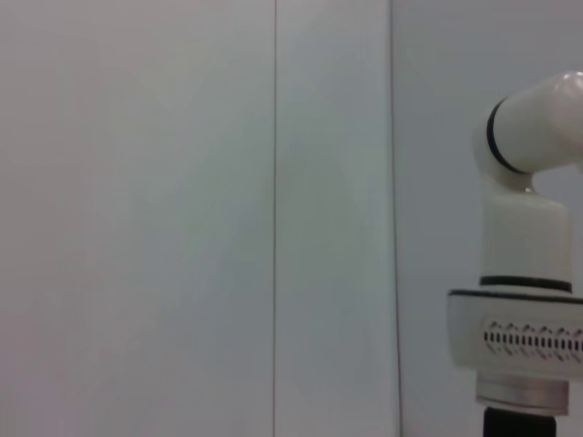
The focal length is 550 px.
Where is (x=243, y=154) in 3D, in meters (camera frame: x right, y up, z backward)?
(-0.053, 0.085, -0.702)

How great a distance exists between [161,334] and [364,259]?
1.545 feet

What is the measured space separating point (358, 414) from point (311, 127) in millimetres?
461

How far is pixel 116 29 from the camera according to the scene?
55.3 cm

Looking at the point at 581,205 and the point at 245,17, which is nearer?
the point at 245,17

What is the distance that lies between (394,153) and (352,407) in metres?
0.485

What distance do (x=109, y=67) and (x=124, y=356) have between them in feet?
0.910

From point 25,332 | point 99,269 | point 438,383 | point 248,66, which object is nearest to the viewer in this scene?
point 25,332

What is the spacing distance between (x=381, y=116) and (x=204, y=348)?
0.625 metres

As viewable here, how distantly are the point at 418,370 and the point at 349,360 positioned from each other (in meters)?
0.195

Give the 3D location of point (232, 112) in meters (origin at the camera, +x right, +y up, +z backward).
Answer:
(-0.065, 0.136, -0.692)

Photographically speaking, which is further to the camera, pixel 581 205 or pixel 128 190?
pixel 581 205

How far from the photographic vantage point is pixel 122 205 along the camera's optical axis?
538 millimetres

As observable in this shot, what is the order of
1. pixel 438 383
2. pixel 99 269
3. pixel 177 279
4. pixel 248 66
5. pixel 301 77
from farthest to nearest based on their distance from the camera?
pixel 438 383
pixel 301 77
pixel 248 66
pixel 177 279
pixel 99 269

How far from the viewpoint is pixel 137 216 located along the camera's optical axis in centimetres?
55.2

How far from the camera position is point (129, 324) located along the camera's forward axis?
1.744ft

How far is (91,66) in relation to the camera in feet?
1.722

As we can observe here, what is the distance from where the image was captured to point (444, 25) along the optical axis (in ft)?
3.482

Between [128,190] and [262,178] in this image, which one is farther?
[262,178]

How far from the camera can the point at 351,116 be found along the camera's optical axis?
3.135ft

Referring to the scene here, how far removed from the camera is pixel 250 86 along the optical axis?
72.8 centimetres

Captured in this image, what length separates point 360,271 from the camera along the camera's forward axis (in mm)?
935

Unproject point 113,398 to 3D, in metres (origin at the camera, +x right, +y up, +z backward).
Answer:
(-0.156, -0.161, -0.509)
